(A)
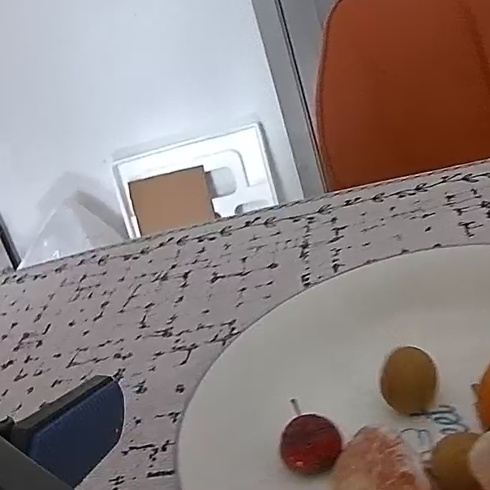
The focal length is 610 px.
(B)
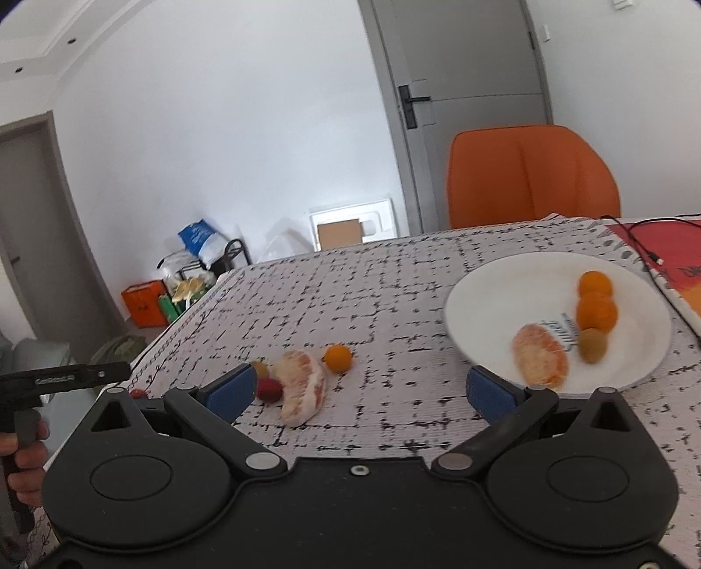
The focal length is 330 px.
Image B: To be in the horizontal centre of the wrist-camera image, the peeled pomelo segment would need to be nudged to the left.
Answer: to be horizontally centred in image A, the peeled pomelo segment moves left.
